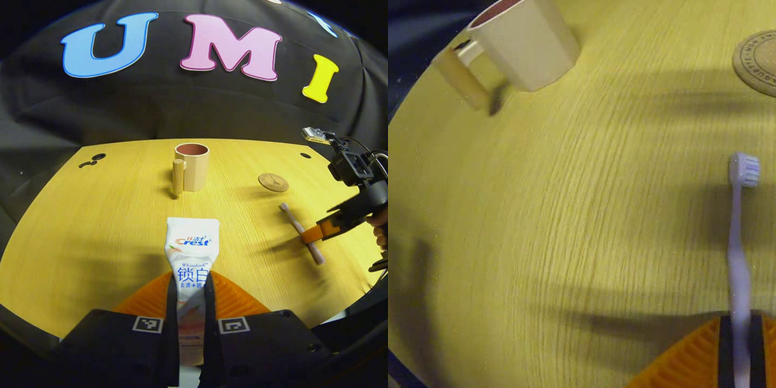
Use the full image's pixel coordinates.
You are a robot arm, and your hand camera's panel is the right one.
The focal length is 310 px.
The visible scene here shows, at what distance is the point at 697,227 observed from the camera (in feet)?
0.496

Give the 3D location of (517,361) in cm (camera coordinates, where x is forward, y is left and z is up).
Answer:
(18.2, 6.4, -12.7)

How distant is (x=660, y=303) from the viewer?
146 millimetres

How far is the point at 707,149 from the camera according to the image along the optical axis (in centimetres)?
16.6

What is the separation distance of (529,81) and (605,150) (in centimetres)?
11.7

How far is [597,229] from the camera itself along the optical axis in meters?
0.181

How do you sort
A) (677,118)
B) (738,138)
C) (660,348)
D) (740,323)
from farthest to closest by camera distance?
(677,118), (738,138), (660,348), (740,323)

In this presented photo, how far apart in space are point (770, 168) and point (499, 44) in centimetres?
22.5

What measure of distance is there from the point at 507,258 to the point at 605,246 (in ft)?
0.263

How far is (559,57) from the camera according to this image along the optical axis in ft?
0.793

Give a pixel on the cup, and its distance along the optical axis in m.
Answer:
(527, 37), 0.210 m

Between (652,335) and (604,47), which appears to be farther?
(604,47)

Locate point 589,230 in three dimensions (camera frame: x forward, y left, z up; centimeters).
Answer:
(18.3, -0.4, -2.5)

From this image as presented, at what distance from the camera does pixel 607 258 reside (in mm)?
170

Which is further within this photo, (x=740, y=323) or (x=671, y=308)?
(x=671, y=308)

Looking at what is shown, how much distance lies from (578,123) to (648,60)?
8.3 cm

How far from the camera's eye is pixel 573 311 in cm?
17.0

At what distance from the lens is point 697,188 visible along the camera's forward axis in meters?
0.160
